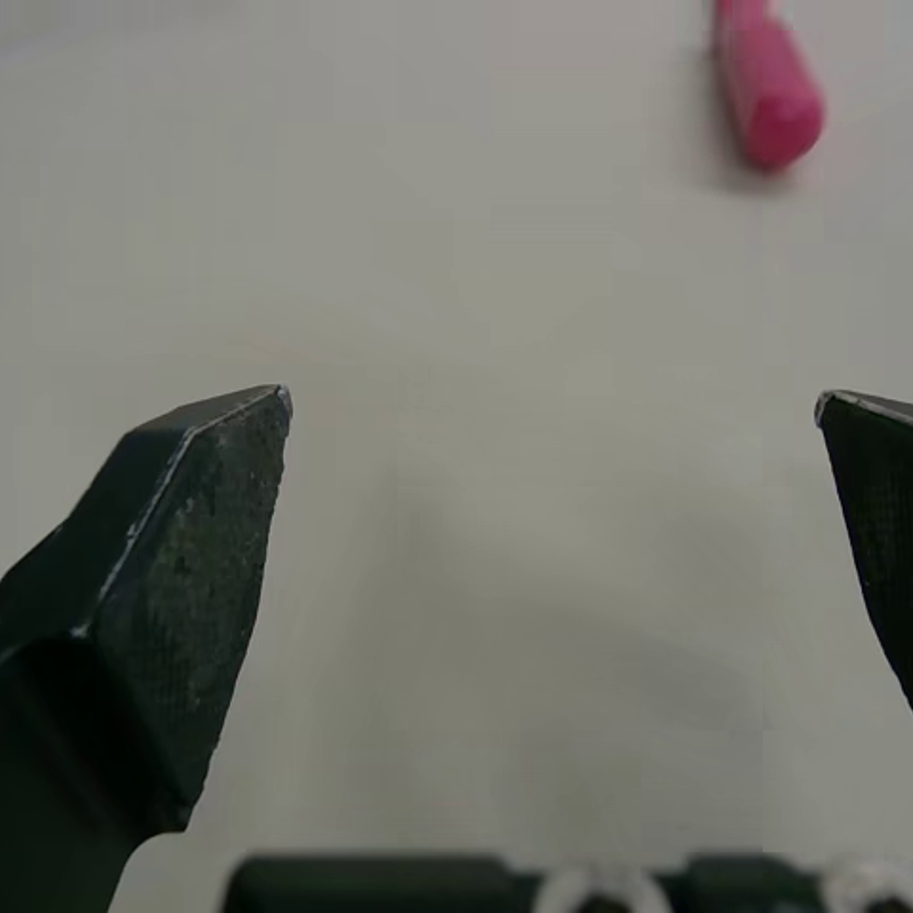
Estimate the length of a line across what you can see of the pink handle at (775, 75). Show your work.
Physical size ≈ 2.2 cm
Endpoints: (726, 91), (804, 67)
Size in pixels = √((804 − 726)² + (91 − 67)²) = 82 px
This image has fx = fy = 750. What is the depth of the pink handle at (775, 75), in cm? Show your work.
Distance = focal length × physical size ÷ size in pixels = 750 × 2.2 ÷ 82 = 20.1 cm
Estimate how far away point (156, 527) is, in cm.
6.1
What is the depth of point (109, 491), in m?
0.06
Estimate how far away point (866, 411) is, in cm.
8.6
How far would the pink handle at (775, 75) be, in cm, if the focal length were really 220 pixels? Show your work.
Distance = focal length × physical size ÷ size in pixels = 220 × 2.2 ÷ 82 = 5.9 cm
